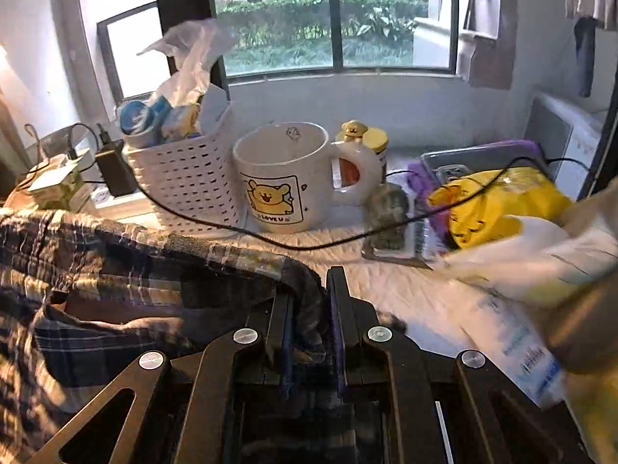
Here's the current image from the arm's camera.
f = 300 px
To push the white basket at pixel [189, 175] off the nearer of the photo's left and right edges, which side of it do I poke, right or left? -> Right
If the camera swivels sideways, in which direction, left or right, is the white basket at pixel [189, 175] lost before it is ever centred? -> Right
